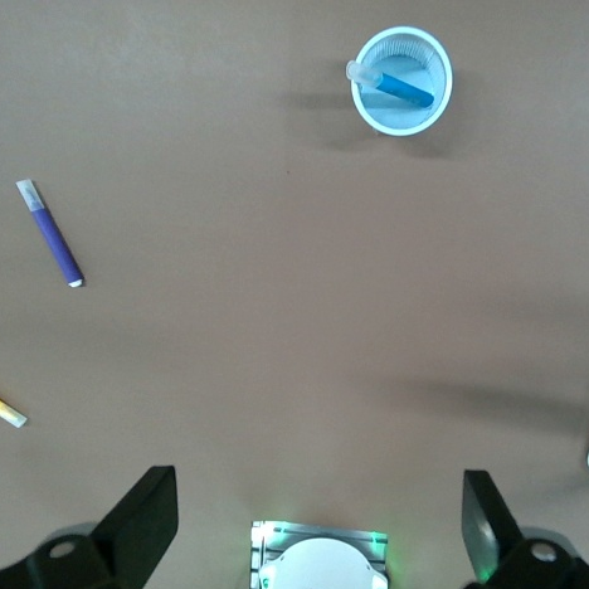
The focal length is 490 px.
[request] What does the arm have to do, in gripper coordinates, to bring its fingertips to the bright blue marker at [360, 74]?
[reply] It's 17 mm to the right, 229 mm up and 290 mm forward in the gripper's frame.
